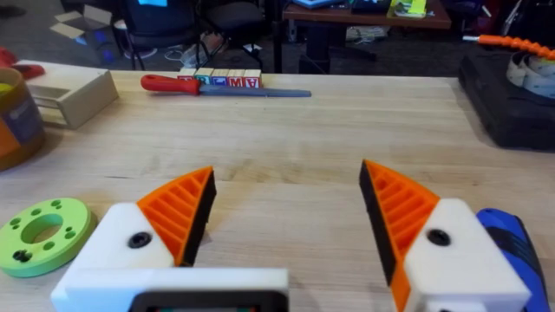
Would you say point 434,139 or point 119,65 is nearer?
point 434,139

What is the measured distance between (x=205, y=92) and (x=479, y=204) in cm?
46.1

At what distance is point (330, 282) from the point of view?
0.302m

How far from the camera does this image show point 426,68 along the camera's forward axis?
2567 mm

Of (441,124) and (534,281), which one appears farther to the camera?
(441,124)

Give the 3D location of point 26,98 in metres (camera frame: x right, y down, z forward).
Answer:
(-0.341, -0.071, 0.423)

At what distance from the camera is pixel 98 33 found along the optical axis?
2.769m

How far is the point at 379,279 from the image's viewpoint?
1.000ft

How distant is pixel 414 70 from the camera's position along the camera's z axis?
2.542 m

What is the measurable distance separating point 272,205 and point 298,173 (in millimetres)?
65

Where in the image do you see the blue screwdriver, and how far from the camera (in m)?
[512, 244], 0.291 m

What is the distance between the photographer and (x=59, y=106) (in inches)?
18.72

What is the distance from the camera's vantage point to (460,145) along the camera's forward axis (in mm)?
466

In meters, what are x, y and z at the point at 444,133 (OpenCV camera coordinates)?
(0.252, -0.028, 0.489)

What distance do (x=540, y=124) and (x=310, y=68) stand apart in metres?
1.219

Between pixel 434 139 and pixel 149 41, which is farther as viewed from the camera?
pixel 149 41

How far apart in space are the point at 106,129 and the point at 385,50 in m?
2.802

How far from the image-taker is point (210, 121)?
0.516m
